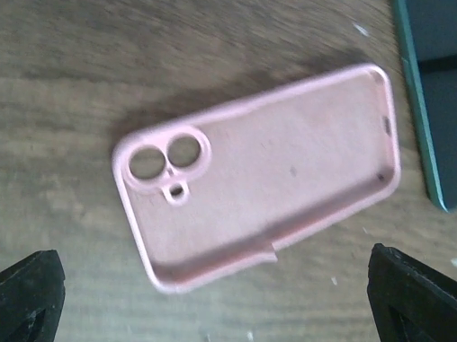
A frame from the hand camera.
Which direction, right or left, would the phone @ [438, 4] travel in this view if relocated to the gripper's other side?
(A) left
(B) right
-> (A) left
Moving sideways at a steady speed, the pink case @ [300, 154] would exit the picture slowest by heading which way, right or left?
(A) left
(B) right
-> (A) left
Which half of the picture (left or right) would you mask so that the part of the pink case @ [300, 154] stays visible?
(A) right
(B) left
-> (B) left
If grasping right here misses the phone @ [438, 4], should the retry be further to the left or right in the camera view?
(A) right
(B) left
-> (A) right
